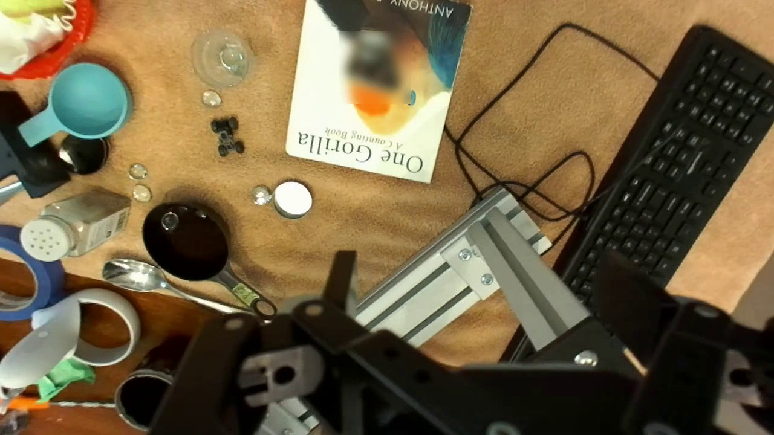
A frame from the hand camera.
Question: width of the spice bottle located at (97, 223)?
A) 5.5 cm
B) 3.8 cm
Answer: A

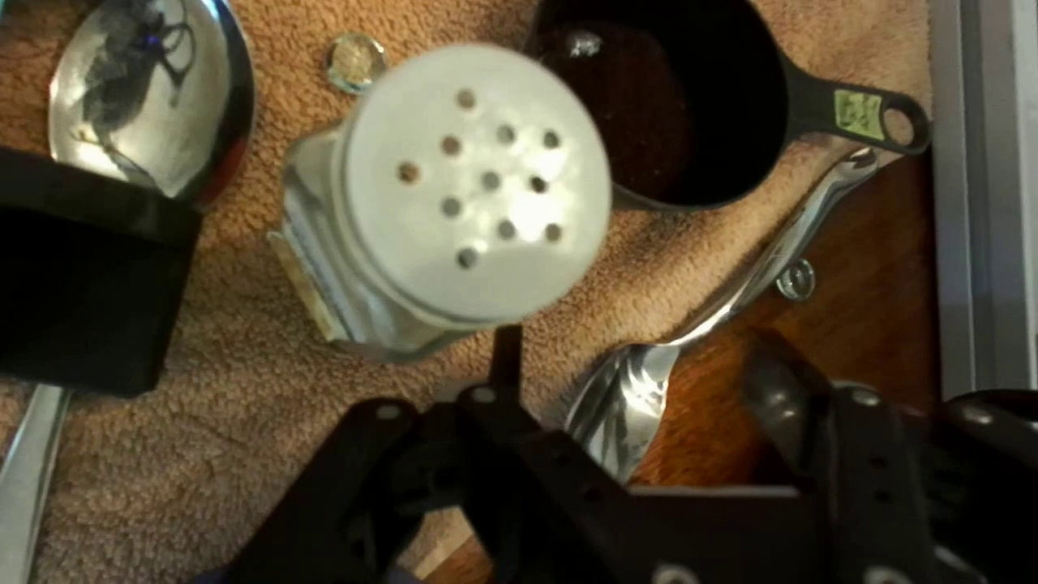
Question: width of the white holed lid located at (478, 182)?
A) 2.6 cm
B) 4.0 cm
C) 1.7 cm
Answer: B

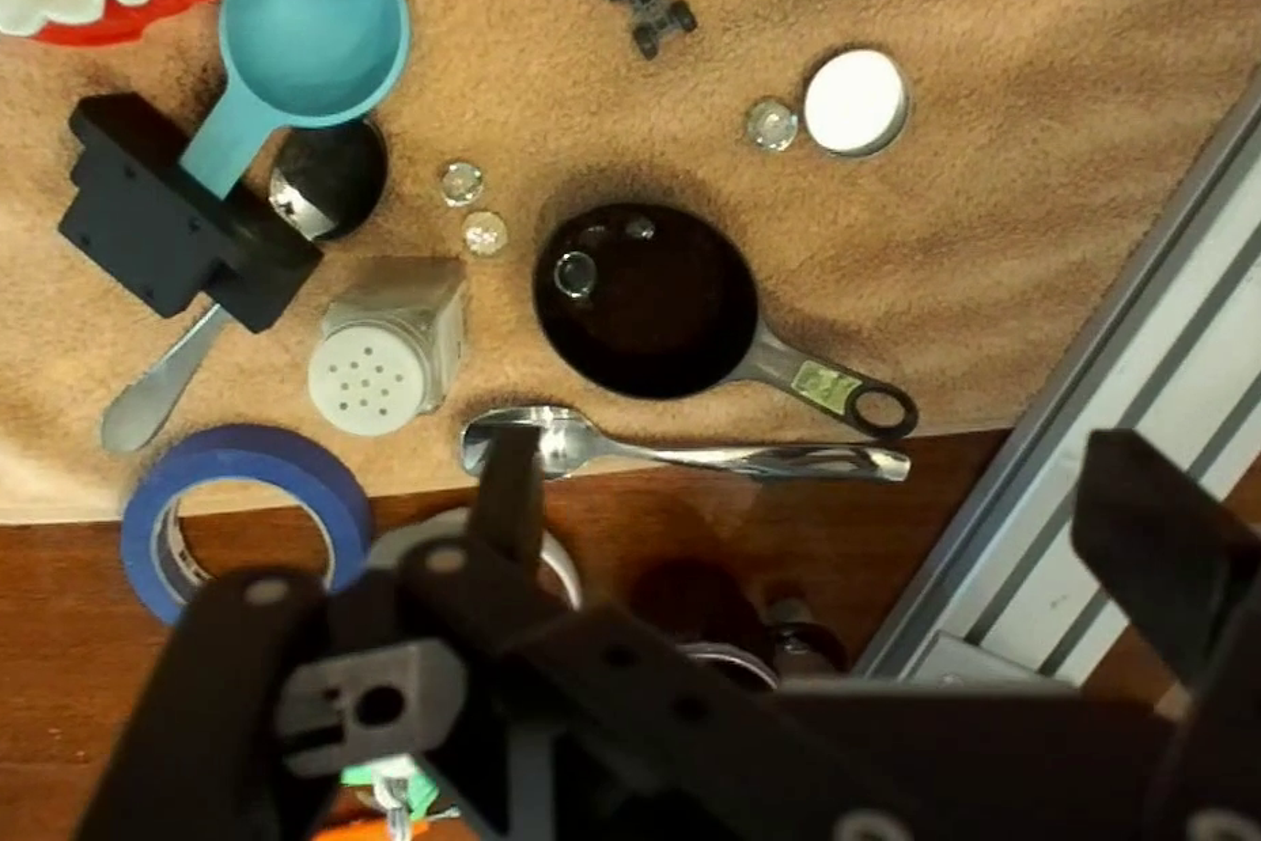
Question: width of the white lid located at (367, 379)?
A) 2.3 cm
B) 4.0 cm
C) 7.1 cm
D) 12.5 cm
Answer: B

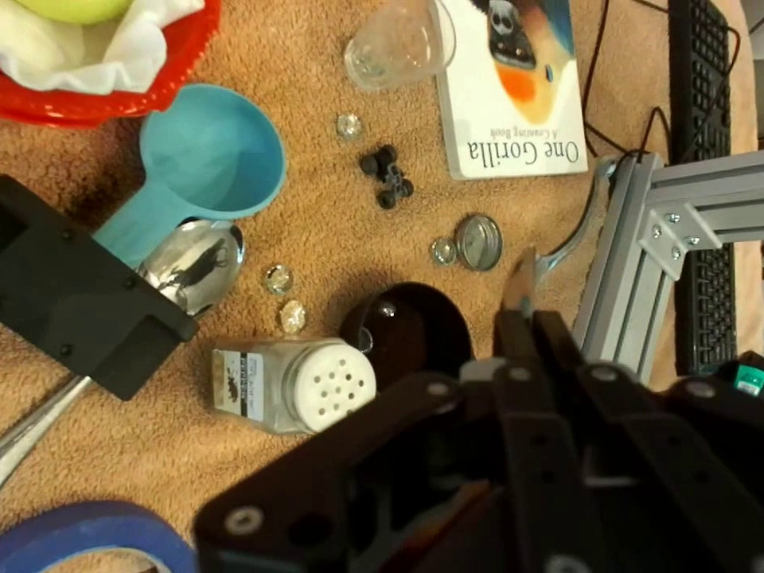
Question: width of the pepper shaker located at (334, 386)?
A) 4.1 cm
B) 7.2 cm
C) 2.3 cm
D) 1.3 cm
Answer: A

